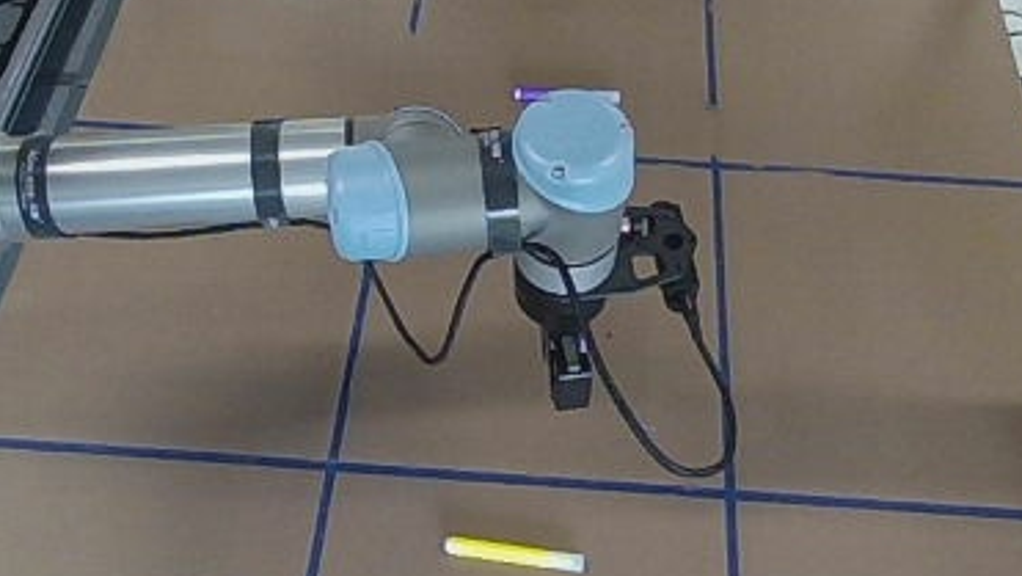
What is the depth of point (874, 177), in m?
1.23
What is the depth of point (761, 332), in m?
1.11
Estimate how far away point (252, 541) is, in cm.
98.4
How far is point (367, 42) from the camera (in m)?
1.36
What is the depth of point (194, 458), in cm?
103.0
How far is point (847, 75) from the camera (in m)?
1.33
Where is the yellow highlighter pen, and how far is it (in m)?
(472, 549), 0.970 m
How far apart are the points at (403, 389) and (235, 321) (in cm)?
20.7
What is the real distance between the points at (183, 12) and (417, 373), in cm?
63.8
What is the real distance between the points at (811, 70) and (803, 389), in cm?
45.9
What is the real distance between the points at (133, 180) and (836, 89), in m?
0.91
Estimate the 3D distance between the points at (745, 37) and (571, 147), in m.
0.81
